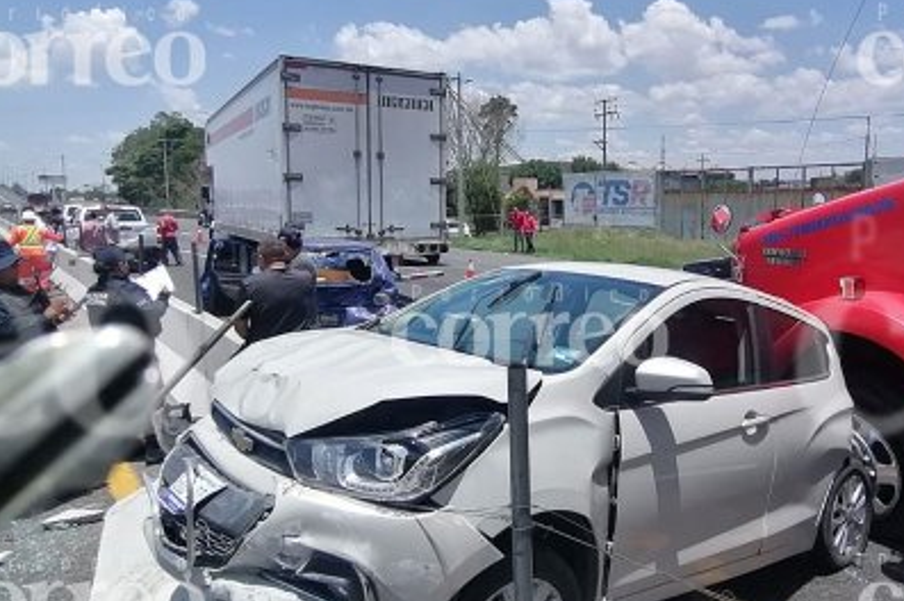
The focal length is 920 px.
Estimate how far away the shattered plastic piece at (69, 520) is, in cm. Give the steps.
Edges: (41, 523), (105, 512)
True span ≈ 37.8 cm
Span in pixels = √((105 - 41)² + (523 - 512)²) = 65 px
Distance from the camera = focal length × true span / span in pixels = 920 × 37.8 / 65 = 535.0 cm
